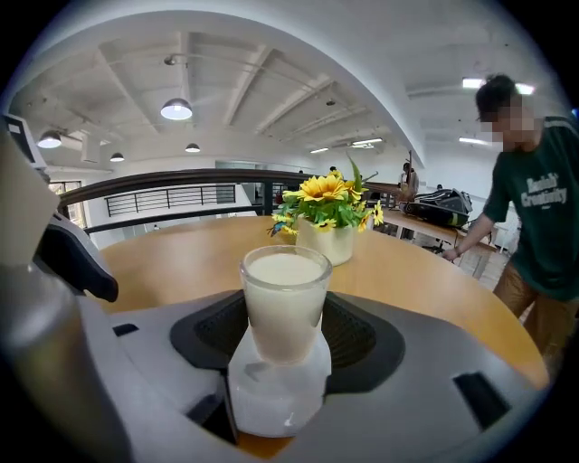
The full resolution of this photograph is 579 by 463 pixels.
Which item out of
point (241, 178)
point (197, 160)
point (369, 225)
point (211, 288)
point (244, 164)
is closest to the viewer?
point (211, 288)

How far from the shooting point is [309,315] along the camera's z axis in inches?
2.73

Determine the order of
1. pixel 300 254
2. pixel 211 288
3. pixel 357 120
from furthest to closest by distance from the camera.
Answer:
pixel 357 120 > pixel 211 288 > pixel 300 254

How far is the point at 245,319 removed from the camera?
0.263 feet

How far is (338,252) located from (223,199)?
6.267 meters

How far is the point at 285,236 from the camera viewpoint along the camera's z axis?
15.59 inches

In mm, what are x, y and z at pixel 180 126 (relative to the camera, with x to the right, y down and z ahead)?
(-4209, -4018, 3774)

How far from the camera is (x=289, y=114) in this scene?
378.7 cm

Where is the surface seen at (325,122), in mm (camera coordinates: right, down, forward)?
(1299, -3653, 3940)

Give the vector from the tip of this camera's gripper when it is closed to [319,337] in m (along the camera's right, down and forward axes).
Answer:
(0.037, 0.051, 0.001)

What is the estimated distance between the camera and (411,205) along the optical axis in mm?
803

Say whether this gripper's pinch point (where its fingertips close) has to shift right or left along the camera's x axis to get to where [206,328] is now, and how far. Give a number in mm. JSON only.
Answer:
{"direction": "left", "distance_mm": 28}

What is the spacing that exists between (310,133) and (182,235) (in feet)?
20.239

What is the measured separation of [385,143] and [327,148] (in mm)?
2506

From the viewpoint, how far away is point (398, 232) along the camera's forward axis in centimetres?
154.8

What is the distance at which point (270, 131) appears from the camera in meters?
5.074

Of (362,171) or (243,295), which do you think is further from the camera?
(362,171)

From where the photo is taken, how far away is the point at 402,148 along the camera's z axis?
3.824 meters

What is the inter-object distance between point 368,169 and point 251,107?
5.067m

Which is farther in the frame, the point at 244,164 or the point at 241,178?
the point at 244,164

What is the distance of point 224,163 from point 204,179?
5.910m

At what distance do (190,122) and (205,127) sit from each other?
686mm

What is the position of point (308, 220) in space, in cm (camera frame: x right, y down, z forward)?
(3.8, -1.4, 24.4)

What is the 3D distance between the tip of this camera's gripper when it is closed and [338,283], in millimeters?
135

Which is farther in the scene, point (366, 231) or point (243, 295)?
point (366, 231)

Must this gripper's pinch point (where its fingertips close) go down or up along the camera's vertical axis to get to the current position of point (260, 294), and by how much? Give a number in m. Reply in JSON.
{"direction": "up", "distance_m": 0.020}

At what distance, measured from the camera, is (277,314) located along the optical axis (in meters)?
0.064
